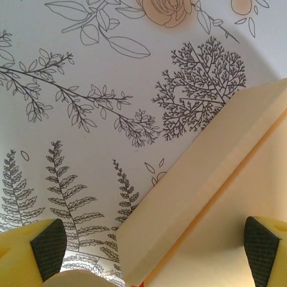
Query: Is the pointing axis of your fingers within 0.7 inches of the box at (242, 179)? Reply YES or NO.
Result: NO
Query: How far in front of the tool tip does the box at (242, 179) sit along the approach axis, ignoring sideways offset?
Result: 0.3 inches
